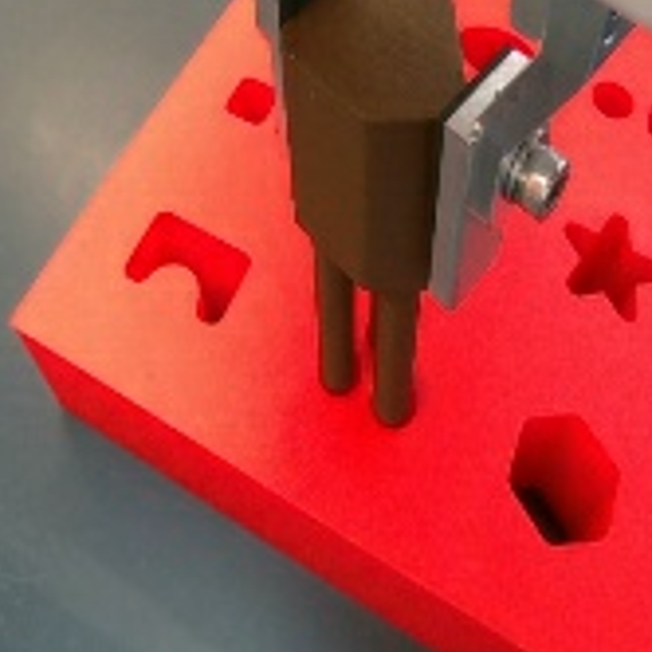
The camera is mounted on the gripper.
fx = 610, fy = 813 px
**Work out how far point [453, 516] is from the camera's viewpoint.
A) 38.9 cm
B) 18.6 cm**
B) 18.6 cm

**depth of point [88, 618]
A) 13.3 cm
B) 22.4 cm**
B) 22.4 cm

**Check whether the distance from the camera to point [29, 272] is below 60 cm.
A) No
B) Yes**
B) Yes

**What is the true 3D distance from point [190, 210] to point [646, 489]?
A) 71.5 cm
B) 17.5 cm
C) 8.7 cm
D) 35.4 cm**
B) 17.5 cm

**Point [29, 272] is how far from point [481, 504]?
A) 37.9 cm
B) 21.7 cm**
B) 21.7 cm

**depth of point [190, 210]
A) 13.5 cm
B) 7.7 cm
C) 23.6 cm
D) 41.3 cm**
C) 23.6 cm

**Is point [481, 504] nearer the camera than point [190, 206], or is it the reverse?
A) point [190, 206]
B) point [481, 504]**
B) point [481, 504]

**how about point [646, 489], is it farther than 9.3 cm from the camera
A) No
B) Yes**
B) Yes

